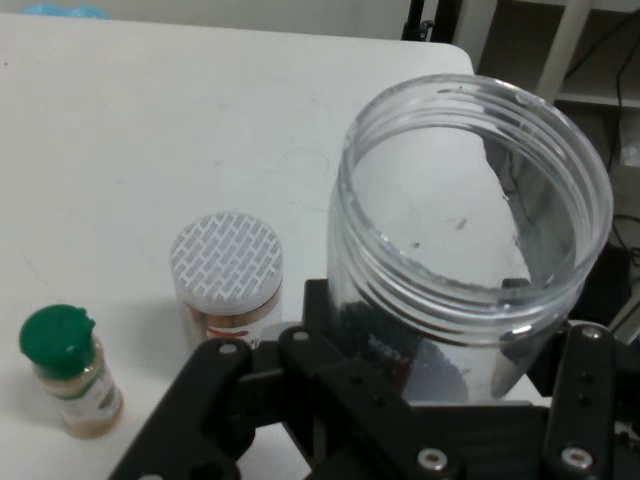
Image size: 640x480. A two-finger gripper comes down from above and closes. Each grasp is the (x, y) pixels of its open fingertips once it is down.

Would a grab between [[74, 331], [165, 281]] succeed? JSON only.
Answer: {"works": false, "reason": "finger_hits_object"}

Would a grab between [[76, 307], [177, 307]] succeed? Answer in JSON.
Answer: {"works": false, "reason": "misses"}

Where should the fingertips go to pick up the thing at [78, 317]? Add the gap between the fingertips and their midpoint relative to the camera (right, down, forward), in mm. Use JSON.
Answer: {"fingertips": [[16, 387], [120, 333]], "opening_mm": 60, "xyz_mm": [-143, 69, 347]}

